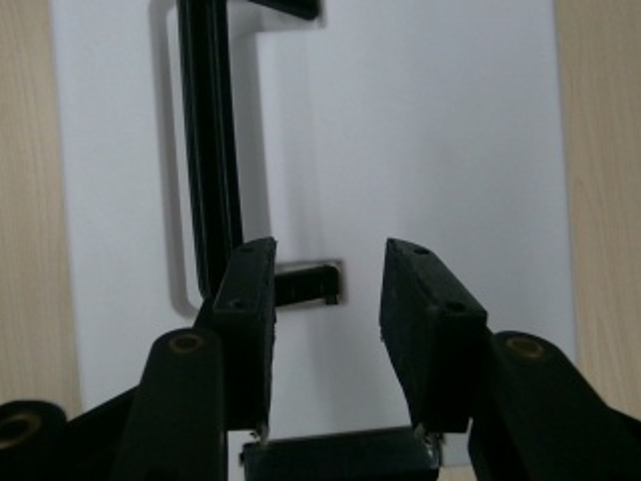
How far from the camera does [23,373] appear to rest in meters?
0.270

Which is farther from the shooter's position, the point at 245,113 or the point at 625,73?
the point at 625,73

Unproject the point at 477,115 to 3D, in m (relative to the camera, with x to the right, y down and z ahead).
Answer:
(0.055, -0.044, 0.157)

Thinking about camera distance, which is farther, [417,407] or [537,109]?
[537,109]

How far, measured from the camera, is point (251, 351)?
74 millimetres

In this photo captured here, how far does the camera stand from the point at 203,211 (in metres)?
0.120

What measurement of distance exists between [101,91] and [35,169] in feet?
0.562

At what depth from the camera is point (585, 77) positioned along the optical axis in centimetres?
31.9

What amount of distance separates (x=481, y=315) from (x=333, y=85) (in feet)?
0.338

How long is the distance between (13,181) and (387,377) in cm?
26.6

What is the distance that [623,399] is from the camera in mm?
326

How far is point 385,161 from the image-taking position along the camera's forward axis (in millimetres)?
153

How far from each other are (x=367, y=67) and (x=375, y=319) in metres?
0.087

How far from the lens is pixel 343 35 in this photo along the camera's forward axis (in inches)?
5.91

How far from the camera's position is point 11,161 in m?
0.268

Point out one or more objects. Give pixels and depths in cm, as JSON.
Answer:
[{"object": "handle", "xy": [207, 151], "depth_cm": 12.3}, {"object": "white lid", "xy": [445, 131], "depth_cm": 15.5}]

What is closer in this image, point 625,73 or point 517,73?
point 517,73

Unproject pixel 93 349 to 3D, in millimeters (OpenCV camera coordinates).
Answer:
(-77, 37, 141)
